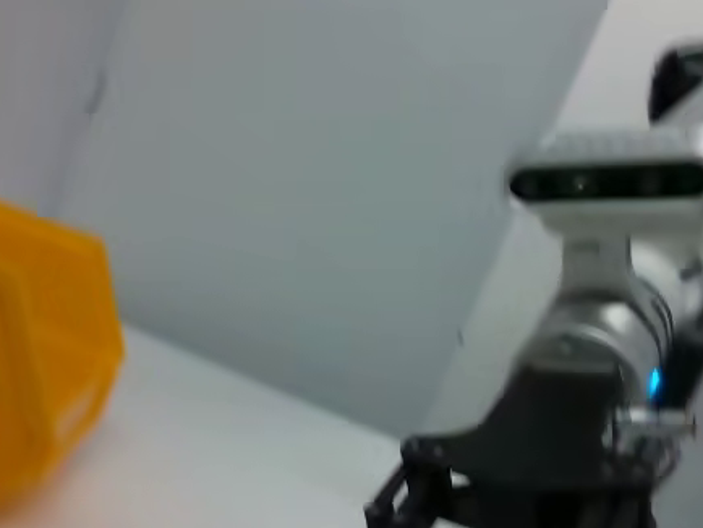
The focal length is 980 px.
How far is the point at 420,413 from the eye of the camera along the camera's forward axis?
0.940 meters

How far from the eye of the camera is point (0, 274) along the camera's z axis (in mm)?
396

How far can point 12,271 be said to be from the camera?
396 millimetres

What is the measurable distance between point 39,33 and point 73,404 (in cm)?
38.0

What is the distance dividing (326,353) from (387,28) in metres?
0.296

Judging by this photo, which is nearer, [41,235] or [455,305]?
[41,235]

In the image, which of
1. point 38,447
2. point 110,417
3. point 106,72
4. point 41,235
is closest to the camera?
point 38,447

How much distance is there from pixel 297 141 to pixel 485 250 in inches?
7.85

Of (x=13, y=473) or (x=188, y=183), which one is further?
(x=188, y=183)

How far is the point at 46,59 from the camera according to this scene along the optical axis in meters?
0.761

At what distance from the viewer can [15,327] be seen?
401mm

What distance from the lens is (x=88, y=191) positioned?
0.880 meters

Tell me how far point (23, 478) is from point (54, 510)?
5.3cm

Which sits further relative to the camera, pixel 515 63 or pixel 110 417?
pixel 515 63

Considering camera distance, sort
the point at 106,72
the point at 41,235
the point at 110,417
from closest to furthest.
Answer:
the point at 41,235, the point at 110,417, the point at 106,72

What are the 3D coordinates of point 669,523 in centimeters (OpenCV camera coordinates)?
(61.6, 50.7, 196.2)

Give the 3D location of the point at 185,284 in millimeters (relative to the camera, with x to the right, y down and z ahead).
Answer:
(-151, 18, 892)

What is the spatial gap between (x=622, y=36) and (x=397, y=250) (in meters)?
1.784

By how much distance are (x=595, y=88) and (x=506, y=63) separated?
171.3 cm

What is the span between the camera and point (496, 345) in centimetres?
260.5

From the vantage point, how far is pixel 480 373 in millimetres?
2613

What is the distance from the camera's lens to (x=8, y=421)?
411 millimetres

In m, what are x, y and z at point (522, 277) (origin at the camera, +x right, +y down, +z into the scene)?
(0.439, 0.036, 2.584)
